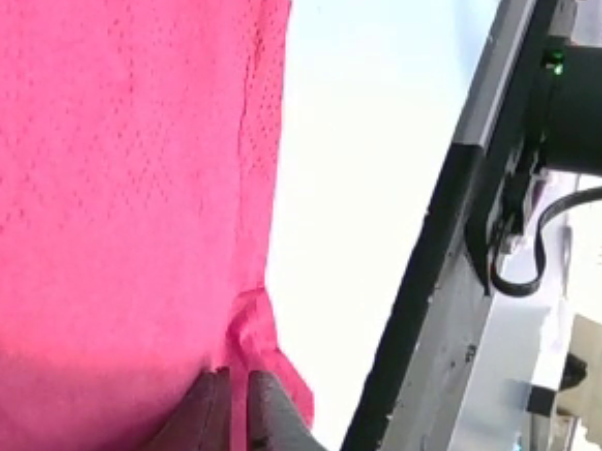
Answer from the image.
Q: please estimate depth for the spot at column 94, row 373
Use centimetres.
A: 11.1 cm
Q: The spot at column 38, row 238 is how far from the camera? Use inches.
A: 3.8 in
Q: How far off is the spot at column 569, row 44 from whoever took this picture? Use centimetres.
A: 42.9 cm
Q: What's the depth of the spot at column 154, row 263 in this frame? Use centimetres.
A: 12.3 cm
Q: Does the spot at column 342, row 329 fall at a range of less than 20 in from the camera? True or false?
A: True
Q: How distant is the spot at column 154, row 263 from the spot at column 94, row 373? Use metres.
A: 0.020 m
